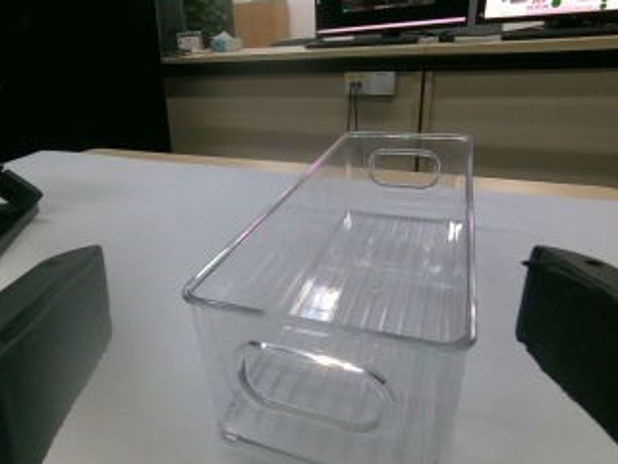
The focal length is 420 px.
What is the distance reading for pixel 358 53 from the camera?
137.1 centimetres

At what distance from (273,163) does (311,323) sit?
0.490 meters

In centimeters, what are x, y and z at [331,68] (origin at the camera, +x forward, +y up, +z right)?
(146.8, 56.8, 7.5)

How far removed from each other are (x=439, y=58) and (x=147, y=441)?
4.485 ft

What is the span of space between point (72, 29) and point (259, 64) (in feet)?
2.147

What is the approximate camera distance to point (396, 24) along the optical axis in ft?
5.597

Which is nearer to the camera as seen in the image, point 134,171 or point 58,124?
point 134,171

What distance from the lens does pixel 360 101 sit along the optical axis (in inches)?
59.99

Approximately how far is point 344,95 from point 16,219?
4.322 ft

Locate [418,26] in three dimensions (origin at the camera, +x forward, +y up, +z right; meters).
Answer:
(1.679, 0.808, 0.425)

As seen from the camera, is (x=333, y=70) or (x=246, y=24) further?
(x=246, y=24)

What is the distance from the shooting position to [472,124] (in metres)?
1.466

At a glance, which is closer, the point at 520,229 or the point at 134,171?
the point at 520,229

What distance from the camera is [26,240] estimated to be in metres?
0.360

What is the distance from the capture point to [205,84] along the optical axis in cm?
167.7

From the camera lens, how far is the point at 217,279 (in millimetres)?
174

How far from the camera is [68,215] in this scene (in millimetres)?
408
